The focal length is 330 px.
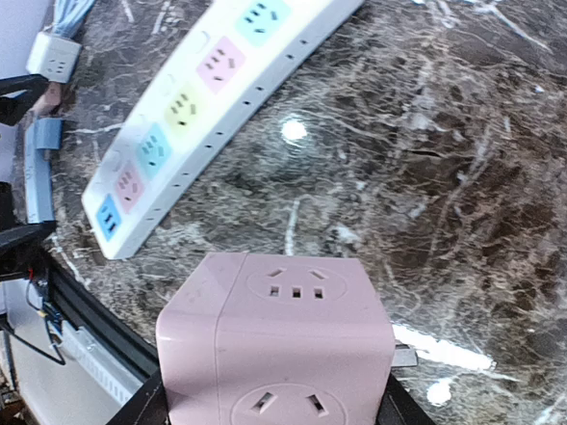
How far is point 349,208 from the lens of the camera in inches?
7.78

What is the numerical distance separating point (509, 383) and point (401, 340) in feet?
0.26

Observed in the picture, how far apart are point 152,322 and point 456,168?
0.28 meters

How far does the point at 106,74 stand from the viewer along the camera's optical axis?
0.32 metres

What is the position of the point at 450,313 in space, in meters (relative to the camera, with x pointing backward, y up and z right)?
(-0.170, -0.058, 0.098)

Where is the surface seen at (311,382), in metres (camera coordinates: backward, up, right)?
(-0.072, -0.040, 0.007)

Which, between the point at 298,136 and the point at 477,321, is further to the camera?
the point at 298,136

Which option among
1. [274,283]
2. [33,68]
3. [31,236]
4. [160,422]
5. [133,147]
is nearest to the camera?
[160,422]

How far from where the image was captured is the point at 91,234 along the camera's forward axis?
333 mm

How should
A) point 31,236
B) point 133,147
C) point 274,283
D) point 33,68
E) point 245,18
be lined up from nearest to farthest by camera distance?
1. point 274,283
2. point 31,236
3. point 245,18
4. point 133,147
5. point 33,68

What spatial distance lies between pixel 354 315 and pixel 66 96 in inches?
18.28

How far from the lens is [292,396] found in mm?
73

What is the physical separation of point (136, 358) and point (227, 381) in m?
0.29

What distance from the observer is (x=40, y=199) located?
372 mm

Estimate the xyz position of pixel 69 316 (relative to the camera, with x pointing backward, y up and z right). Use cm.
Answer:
(-37.9, -14.5, -29.8)

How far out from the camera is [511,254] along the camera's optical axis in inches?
6.02

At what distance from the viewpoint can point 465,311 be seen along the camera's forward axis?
166 mm

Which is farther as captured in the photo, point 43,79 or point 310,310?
point 43,79

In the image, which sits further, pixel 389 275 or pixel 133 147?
pixel 133 147

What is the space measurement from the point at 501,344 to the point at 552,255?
5.9 cm

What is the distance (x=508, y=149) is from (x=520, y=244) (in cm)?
5.2

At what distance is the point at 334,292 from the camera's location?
0.302 feet

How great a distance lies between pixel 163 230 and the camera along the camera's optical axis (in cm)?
27.3
